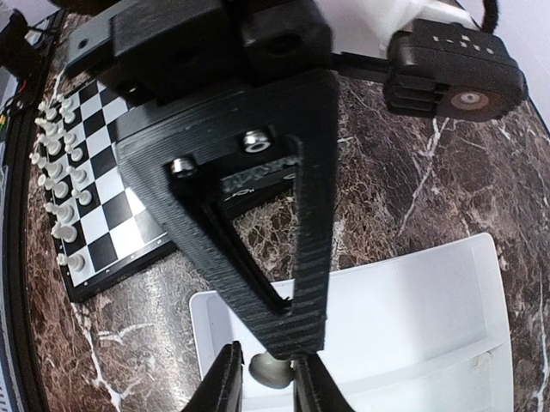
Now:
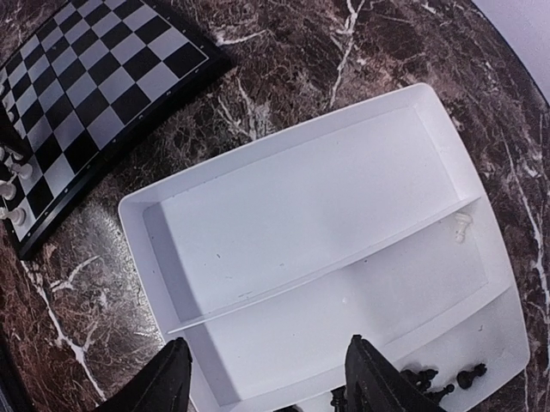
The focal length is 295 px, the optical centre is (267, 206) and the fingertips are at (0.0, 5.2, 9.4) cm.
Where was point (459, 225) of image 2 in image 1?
[480, 360]
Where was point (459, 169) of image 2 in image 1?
[493, 311]
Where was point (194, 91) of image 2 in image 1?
[275, 191]
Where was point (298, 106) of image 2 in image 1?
[370, 230]
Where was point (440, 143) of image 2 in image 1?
[484, 287]
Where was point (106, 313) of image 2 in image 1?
[151, 374]
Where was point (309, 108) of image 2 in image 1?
[380, 234]
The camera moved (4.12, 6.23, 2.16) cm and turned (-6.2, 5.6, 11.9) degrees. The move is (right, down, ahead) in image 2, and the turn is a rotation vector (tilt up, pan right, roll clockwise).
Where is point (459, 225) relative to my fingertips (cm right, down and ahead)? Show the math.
In image 1: (480, 360)
Lens distortion: too large to triangulate
Estimated depth ~ 21.5 cm
Right of the camera ~ 16.5 cm
Down from the camera ~ 1.6 cm
Offset = (right, down, depth) - fingertips = (16.5, 1.6, 21.5) - (0.0, 5.2, 9.4) = (16.5, -3.6, 12.1) cm
If I closed now, would that point be between the fingertips? no
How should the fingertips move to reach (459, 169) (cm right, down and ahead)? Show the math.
In image 1: (493, 311)
Lens distortion: too large to triangulate
Estimated depth ~ 21.1 cm
Right of the camera ~ 16.2 cm
Down from the camera ~ -3.1 cm
Offset = (right, down, depth) - fingertips = (16.2, -3.1, 21.1) - (0.0, 5.2, 9.4) = (16.2, -8.3, 11.7) cm
If I closed now, would that point be between the fingertips? no
